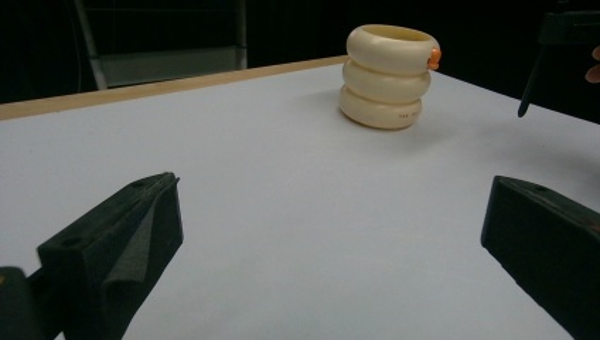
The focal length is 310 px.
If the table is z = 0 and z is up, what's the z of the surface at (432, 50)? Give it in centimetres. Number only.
9.5
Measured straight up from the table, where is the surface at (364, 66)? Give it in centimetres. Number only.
7.0
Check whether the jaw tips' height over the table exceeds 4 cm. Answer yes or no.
Yes
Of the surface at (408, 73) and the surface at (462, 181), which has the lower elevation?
surface at (462, 181)
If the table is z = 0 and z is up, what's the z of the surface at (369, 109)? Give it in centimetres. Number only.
2.7
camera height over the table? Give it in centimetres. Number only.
16.2
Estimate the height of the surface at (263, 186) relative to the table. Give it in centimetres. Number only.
0.0
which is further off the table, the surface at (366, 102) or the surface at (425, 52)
surface at (425, 52)
